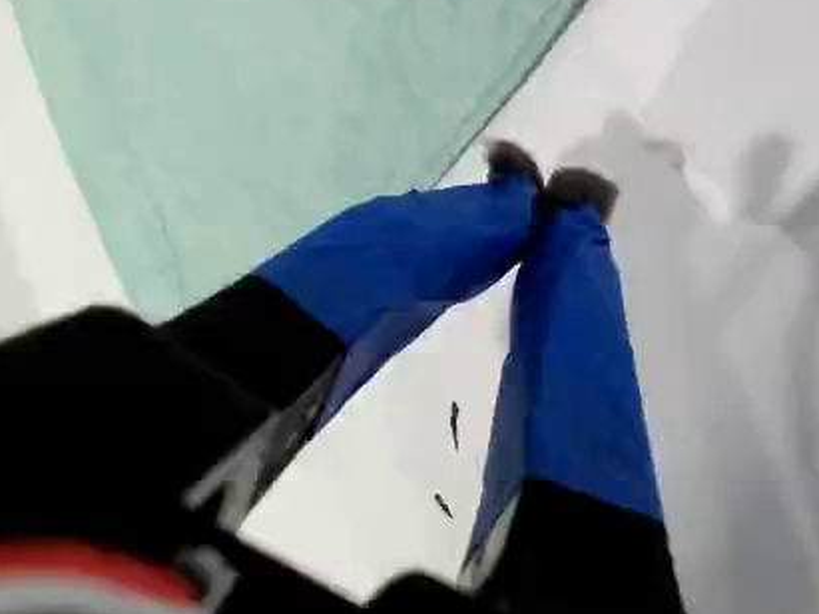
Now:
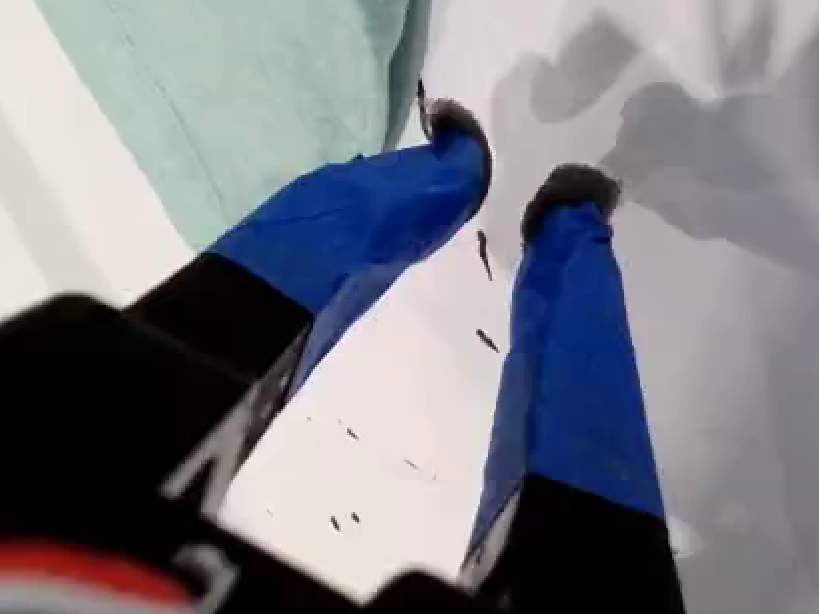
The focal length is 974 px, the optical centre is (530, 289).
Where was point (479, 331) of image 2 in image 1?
[435, 493]
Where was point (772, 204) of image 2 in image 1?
[727, 446]
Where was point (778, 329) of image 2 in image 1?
[715, 551]
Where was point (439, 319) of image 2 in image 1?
[398, 474]
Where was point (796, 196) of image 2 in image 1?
[748, 444]
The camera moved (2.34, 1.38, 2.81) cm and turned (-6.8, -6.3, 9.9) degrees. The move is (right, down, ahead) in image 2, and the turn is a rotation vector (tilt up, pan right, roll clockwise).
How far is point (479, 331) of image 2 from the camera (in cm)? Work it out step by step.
Same point in image 1: (435, 493)
Lens distortion: small
With the camera's turn undone = (435, 493) rotated by (6.8, 6.3, -9.9) degrees = (569, 379)
Shift in x = 569 - 479 = 90 px
Pixels from centre = 569 - 530 = 39 px
Depth = (focal length * move right - pixels from centre * move ahead) / shift = (974 * 2.34 - 39 * 2.81) / 90 = (2279.16 - 109.59) / 90 = 2169.57 / 90 = 24.1 cm
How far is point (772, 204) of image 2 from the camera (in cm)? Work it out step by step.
Same point in image 1: (727, 446)
Lens distortion: small
With the camera's turn undone = (727, 446) rotated by (6.8, 6.3, -9.9) degrees = (853, 286)
Shift in y = 286 - 204 = 82 px
Pixels from centre = 286 - 289 = -3 px
Depth = (focal length * move down - pixels from centre * move ahead) / shift = (974 * 1.38 - (-3) * 2.81) / 82 = (1344.12 - (-8.43)) / 82 = 1352.55 / 82 = 16.5 cm
